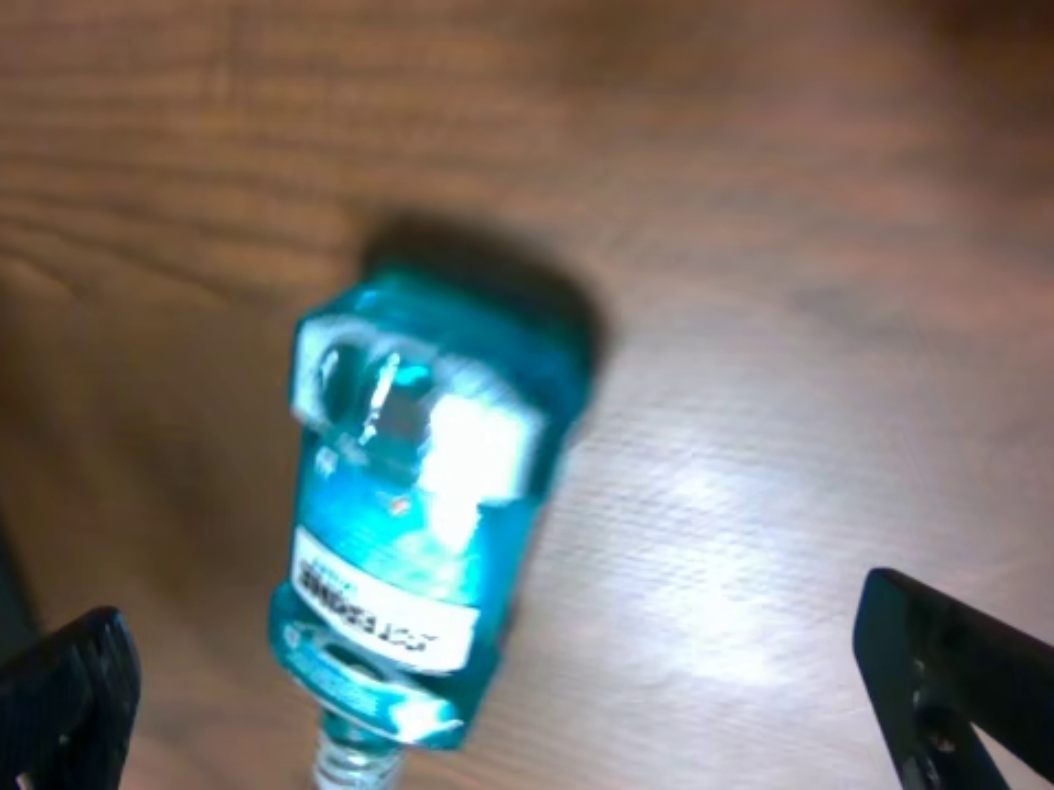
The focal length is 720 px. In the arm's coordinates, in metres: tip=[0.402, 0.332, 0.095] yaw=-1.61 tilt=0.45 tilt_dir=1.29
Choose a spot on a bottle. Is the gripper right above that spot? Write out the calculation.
Bottle: pixel (440, 376)
Going straight down, the gripper lands at: (644, 415)
Error right in the image ≈ -0.042 m
Error up in the image ≈ 0.013 m
Image right, in the arm's axes = (cos(yaw), sin(yaw)) = (cos(-1.61), sin(-1.61)) = (-0.039, -0.999)
Image up, in the arm's axes = (-sin(yaw), cos(yaw)) = (0.999, -0.039)
Move = error right × image right + error up × image up = -0.042 × (-0.039, -0.999) + 0.013 × (0.999, -0.039) = (0.015, 0.041) m
New position = tip + move = (0.402, 0.332) + (0.015, 0.041) = (0.417, 0.373) m
Distance to move = √(0.015² + 0.041²) = 0.044 m
Lined up (within 0.02 m)? 0.044 ≥ 0.02, so no
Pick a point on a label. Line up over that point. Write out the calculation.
Label: pixel (405, 626)
Going straight down, the gripper lands at: (644, 415)
Error right in the image ≈ -0.055 m
Error up in the image ≈ -0.060 m
Image right, in the arm's axes = (cos(yaw), sin(yaw)) = (cos(-1.61), sin(-1.61)) = (-0.039, -0.999)
Image up, in the arm's axes = (-sin(yaw), cos(yaw)) = (0.999, -0.039)
Move = error right × image right + error up × image up = -0.055 × (-0.039, -0.999) + (-0.060) × (0.999, -0.039) = (-0.058, 0.057) m
New position = tip + move = (0.402, 0.332) + (-0.058, 0.057) = (0.344, 0.389) m
Distance to move = √((-0.058)² + 0.057²) = 0.081 m
Lined up to begin with (within 0.02 m)? 0.081 ≥ 0.02, so no
